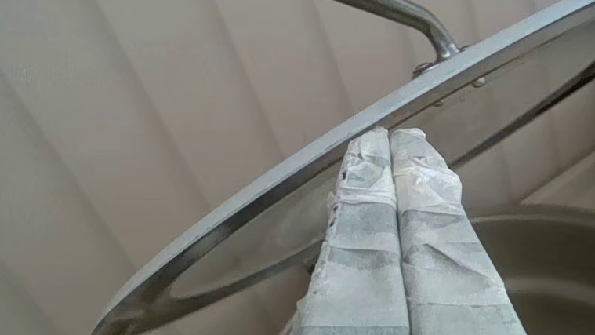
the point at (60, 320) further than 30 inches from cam No.
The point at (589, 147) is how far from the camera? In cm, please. 56.4
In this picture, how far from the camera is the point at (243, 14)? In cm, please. 36.2
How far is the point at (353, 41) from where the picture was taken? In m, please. 0.402
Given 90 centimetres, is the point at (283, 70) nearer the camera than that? Yes.
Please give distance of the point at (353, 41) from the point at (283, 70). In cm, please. 6.2
